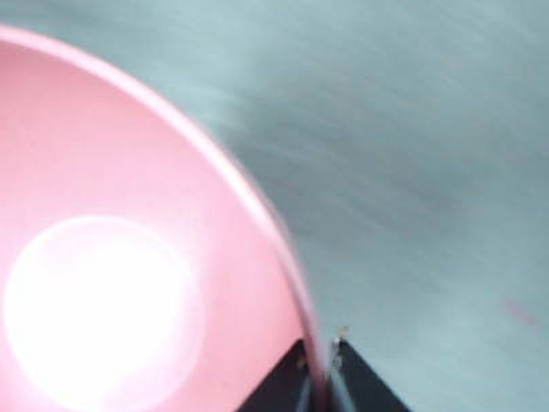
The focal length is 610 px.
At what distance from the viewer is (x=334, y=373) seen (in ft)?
0.36

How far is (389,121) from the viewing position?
0.36 meters

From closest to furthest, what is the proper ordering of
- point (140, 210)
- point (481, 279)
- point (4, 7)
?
point (140, 210) < point (481, 279) < point (4, 7)

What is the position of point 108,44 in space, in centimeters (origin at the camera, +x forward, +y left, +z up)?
(36.8, 9.5, 9.3)

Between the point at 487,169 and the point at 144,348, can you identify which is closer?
the point at 144,348

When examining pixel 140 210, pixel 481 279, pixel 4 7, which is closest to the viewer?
pixel 140 210

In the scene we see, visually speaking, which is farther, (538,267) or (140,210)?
(538,267)

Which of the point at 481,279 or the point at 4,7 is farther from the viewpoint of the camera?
the point at 4,7

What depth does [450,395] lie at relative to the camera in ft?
1.10

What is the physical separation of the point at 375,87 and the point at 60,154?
0.23m

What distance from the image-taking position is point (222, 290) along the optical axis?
0.19m

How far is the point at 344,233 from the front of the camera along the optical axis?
1.149ft

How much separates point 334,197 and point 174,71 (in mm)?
119

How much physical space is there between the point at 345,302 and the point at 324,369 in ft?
0.76

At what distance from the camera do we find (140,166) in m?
0.18

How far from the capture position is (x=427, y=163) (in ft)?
1.18

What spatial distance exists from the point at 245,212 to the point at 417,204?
21.1cm

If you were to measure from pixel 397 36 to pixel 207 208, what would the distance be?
0.796 feet

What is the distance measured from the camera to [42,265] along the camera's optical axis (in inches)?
7.69

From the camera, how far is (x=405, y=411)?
0.10 metres

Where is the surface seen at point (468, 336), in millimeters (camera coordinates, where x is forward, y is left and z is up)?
(340, -111, -75)

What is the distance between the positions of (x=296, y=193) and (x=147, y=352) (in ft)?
0.57

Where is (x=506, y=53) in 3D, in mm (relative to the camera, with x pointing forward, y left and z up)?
(371, -142, 93)
